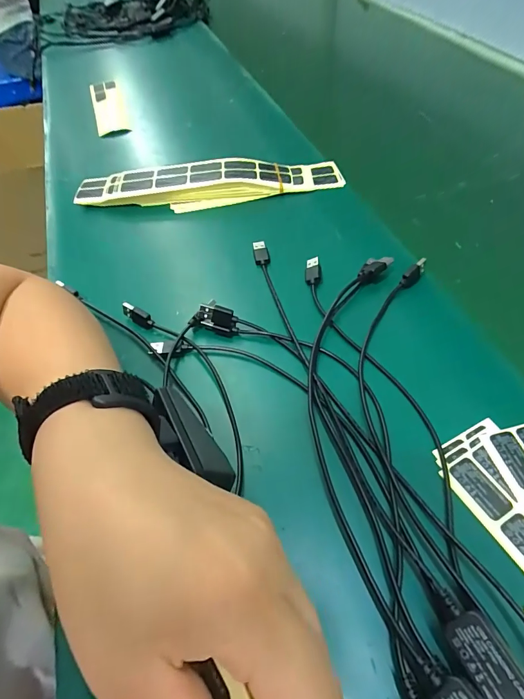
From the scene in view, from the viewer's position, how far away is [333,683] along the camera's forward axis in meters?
0.10

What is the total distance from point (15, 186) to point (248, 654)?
1216 mm

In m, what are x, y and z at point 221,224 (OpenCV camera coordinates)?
(-0.045, -0.140, 0.424)

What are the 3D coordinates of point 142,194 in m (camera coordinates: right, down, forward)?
(-0.136, -0.177, 0.428)

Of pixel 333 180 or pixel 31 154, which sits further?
pixel 31 154

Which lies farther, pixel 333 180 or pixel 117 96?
pixel 117 96

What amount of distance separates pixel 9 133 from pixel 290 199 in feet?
2.85

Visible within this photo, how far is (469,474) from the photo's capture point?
0.25 metres

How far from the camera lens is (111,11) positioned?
33.02 inches

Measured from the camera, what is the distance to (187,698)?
0.11m

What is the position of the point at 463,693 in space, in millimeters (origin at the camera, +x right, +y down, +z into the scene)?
(88, 151, 165)

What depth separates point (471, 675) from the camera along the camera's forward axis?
0.17m

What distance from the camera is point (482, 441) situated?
0.847 ft

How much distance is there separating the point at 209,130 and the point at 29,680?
81.5cm

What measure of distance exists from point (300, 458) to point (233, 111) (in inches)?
24.53

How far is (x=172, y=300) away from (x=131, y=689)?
40.7cm

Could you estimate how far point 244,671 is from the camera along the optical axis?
0.322 feet

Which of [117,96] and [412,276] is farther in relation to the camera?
[117,96]

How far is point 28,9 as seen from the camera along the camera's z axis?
4.039 feet

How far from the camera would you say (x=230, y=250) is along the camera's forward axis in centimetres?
43.5

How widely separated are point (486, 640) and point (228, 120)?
0.77 metres

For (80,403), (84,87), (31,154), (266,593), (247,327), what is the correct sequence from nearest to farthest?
1. (266,593)
2. (80,403)
3. (247,327)
4. (84,87)
5. (31,154)

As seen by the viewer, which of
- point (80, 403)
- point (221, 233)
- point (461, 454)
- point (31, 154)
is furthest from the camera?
point (31, 154)
